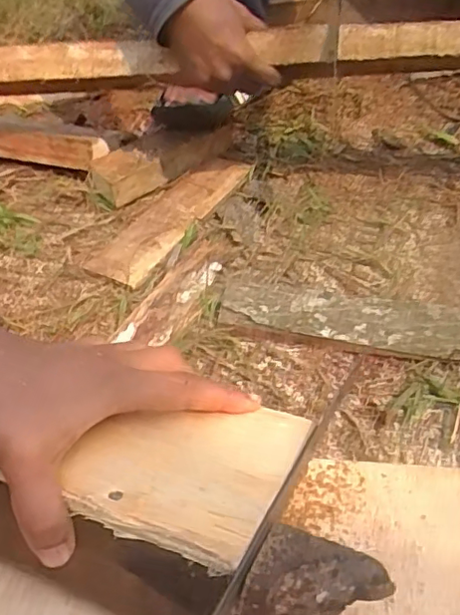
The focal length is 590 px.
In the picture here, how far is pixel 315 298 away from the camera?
22.10 inches

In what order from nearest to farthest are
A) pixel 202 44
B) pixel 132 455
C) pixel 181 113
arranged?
pixel 132 455 < pixel 202 44 < pixel 181 113

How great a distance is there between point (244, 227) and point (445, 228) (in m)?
0.222

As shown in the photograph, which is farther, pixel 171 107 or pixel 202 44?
pixel 171 107

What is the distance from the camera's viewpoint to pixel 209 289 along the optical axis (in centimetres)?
58.8

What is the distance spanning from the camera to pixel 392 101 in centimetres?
87.0

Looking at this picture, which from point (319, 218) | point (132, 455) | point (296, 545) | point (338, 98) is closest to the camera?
point (296, 545)

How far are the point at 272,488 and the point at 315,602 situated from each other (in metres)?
0.053

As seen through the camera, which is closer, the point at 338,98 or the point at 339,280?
the point at 339,280

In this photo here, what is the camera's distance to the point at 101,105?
0.906m

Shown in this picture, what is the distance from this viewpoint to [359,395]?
502mm

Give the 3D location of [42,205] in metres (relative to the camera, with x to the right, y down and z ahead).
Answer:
(-0.239, -0.129, 0.755)

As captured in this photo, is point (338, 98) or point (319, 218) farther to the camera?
point (338, 98)

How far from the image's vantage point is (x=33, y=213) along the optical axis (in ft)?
2.472

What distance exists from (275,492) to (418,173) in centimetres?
55.2

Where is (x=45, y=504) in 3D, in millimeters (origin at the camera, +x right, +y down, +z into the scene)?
(-82, 87, 257)

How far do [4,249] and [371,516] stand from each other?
53.6cm

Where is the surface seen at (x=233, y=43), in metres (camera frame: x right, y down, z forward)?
(0.004, -0.265, 0.601)

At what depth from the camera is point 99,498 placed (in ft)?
0.874

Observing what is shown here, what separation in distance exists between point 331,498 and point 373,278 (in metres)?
0.327

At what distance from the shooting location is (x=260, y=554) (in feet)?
0.807

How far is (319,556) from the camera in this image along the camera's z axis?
24.7cm

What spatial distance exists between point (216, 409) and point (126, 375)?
0.178 ft
